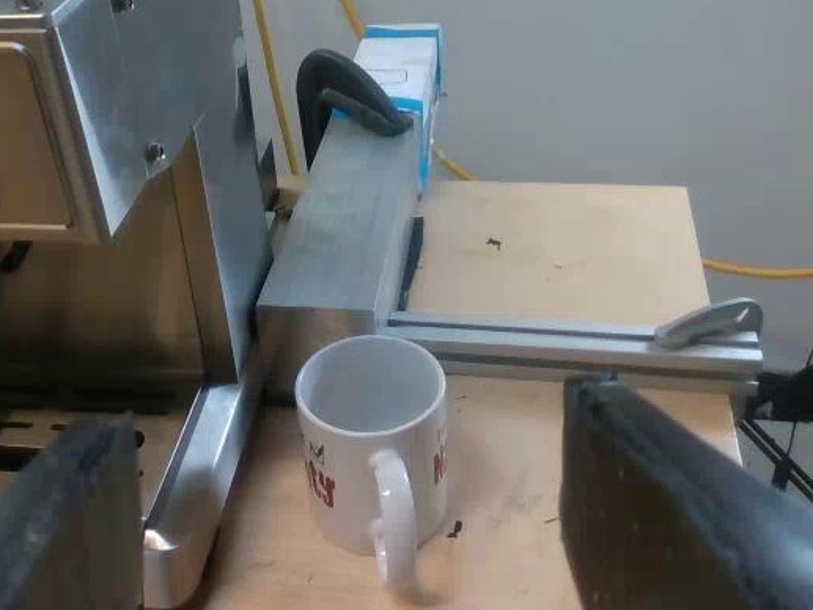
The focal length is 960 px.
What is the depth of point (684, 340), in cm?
61.7
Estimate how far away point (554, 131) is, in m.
1.26
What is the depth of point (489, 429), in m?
0.61
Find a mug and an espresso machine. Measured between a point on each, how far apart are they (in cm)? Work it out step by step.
Mug: pixel (370, 390), depth ≈ 56.1 cm
Espresso machine: pixel (38, 255), depth ≈ 56.1 cm
Difference across the image ≈ 20.9 cm
Depth difference = 56.1 - 56.1 = 0.0 cm
Total distance = sqrt(difference across the image^2 + depth difference^2) = sqrt(20.9^2 + 0.0^2) = 20.9 cm
